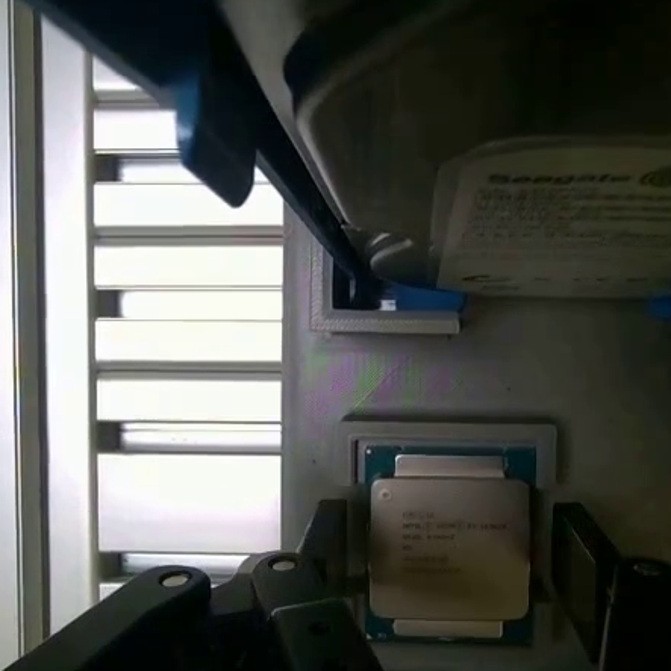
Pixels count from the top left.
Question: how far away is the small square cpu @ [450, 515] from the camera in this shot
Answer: Approx. 15.5 cm.

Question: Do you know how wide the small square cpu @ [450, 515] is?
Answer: Approx. 4.2 cm.

